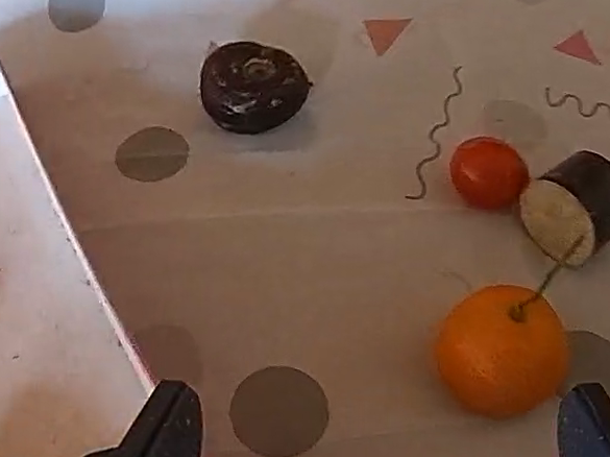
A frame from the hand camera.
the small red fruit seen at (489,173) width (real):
3.0 centimeters
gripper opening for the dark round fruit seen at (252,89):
4.5 centimeters
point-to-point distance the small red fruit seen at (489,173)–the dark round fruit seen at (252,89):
10.0 centimeters
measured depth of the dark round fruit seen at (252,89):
25.2 centimeters
